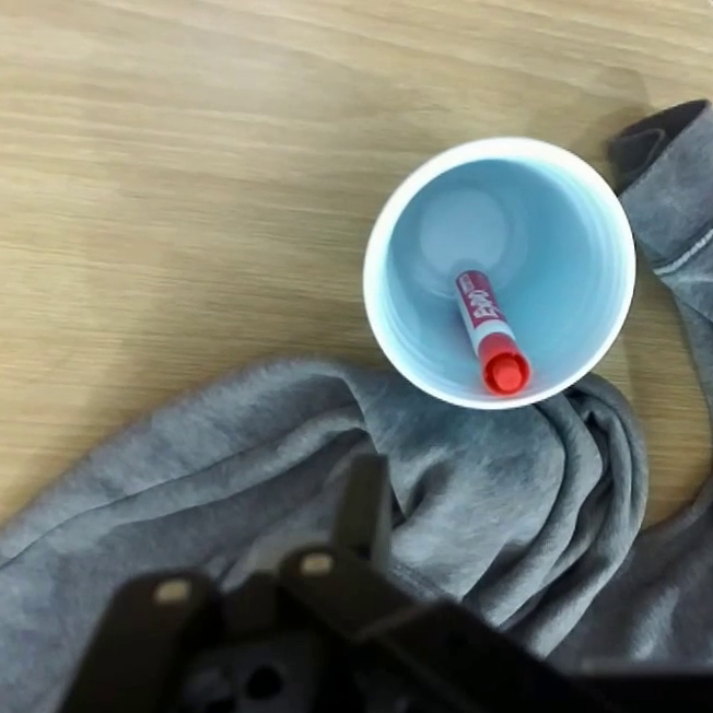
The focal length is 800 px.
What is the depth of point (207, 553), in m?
0.398
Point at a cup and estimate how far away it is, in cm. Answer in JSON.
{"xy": [506, 211], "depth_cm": 37.5}
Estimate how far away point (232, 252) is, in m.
0.385
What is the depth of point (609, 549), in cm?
39.8
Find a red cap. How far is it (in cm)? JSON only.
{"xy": [502, 359], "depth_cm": 29.2}
